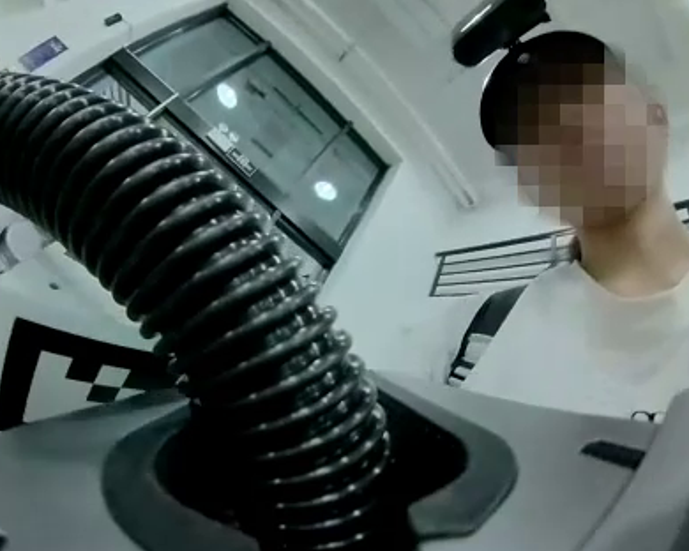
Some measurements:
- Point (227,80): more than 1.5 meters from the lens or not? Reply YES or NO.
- YES
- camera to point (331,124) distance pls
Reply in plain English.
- I'd say 3.69 meters.
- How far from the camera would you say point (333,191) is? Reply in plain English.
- 3.66 meters from the camera.
